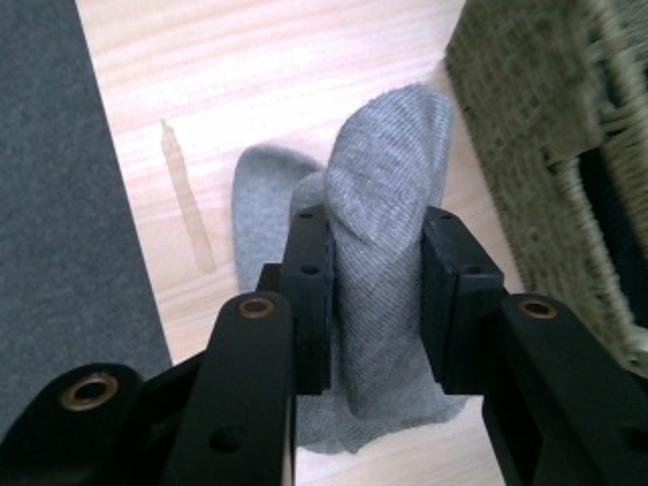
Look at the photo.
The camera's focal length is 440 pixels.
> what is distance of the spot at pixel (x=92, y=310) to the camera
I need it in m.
0.900 m
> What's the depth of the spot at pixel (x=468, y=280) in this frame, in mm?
81 mm
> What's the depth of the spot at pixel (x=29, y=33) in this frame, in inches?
37.6 in
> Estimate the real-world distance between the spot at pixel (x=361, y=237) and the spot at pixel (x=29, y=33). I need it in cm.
115.5 cm
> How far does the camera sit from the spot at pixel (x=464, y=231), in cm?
9.8 cm
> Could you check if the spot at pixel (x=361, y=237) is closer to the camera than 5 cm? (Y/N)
N
